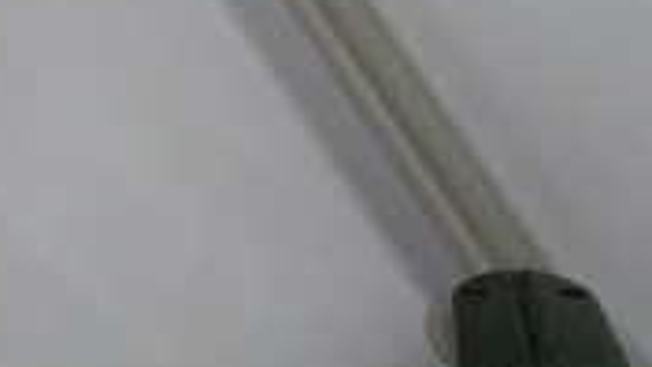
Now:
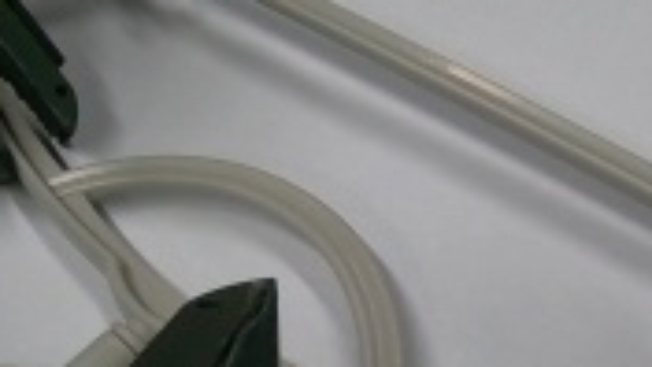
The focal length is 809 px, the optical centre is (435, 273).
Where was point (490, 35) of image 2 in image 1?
out of view
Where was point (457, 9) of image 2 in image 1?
out of view
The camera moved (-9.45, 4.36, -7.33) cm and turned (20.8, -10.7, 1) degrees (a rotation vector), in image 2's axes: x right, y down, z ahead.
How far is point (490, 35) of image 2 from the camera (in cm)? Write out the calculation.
Same point in image 1: out of view, so can't triangulate
Depth by eye ≈ 26.5 cm
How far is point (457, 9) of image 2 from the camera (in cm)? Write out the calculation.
Same point in image 1: out of view, so can't triangulate
Depth by eye ≈ 27.4 cm
